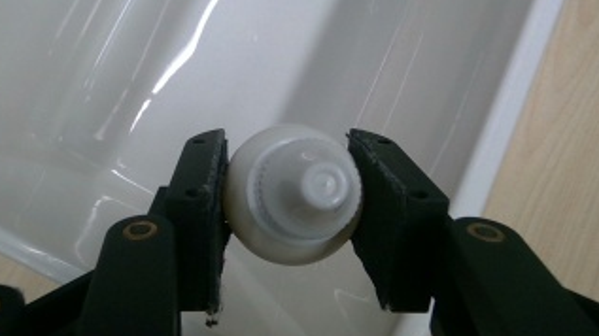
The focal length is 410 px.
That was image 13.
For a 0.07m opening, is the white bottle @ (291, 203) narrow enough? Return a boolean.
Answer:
True
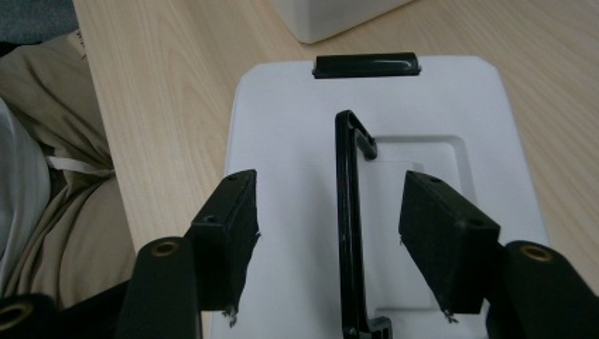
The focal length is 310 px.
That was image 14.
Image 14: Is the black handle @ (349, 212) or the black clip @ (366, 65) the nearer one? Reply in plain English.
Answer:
Depth-wise, of the black handle @ (349, 212) and the black clip @ (366, 65), the nearer is the black handle.
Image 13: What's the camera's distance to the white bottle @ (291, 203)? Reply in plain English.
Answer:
The distance from the camera to the white bottle @ (291, 203) is 0.080m.
